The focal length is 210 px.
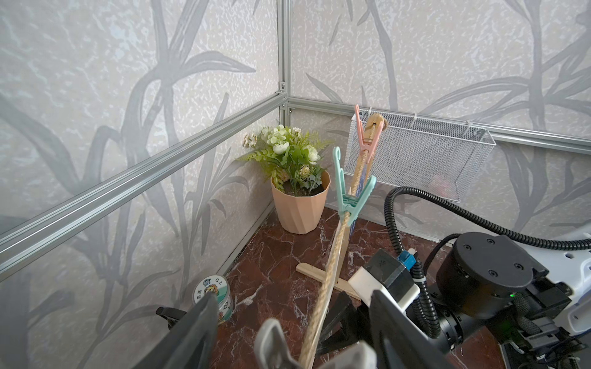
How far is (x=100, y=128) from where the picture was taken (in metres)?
0.300

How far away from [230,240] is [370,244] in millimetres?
477

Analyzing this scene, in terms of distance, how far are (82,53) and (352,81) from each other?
2.030 ft

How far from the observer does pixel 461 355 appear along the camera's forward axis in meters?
0.480

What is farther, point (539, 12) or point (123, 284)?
point (539, 12)

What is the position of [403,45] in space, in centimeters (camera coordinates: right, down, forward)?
(29.9, -35.1, 56.3)

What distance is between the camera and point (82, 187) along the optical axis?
0.971 ft

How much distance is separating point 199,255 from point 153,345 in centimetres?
20.1

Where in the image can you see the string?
(330,271)

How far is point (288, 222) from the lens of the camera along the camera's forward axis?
0.711 m

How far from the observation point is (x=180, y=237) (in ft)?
1.608

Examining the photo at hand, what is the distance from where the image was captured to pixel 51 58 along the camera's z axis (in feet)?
0.794

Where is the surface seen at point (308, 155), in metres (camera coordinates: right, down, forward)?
(0.044, -0.078, 0.615)

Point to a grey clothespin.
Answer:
(274, 345)

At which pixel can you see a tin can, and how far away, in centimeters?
(223,302), 49.0 centimeters

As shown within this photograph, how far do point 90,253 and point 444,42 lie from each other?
33.63 inches

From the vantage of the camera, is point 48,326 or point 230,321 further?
point 230,321

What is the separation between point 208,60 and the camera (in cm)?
44.3

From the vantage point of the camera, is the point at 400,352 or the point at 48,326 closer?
the point at 400,352

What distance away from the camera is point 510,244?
207 mm
